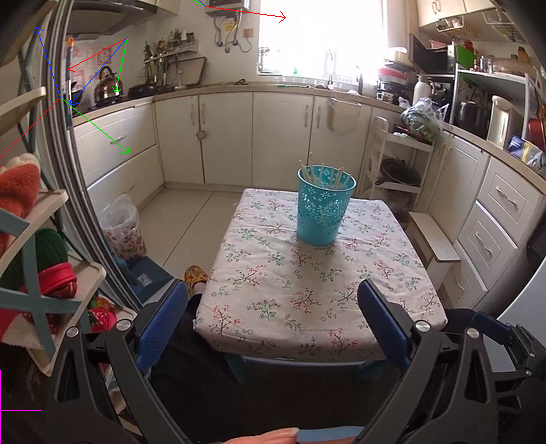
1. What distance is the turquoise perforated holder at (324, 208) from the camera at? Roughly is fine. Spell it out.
forty-two centimetres
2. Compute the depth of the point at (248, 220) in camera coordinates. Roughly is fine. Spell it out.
fifty-six centimetres
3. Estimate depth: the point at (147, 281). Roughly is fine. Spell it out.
eighty-four centimetres
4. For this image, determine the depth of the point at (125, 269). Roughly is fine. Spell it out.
sixty-three centimetres
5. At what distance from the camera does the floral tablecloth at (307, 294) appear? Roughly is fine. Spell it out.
thirty-seven centimetres
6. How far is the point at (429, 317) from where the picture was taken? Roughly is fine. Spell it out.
thirty centimetres
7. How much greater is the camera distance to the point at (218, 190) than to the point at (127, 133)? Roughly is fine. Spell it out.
fifty-five centimetres
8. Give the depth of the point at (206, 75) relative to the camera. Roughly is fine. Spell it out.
one hundred forty-five centimetres
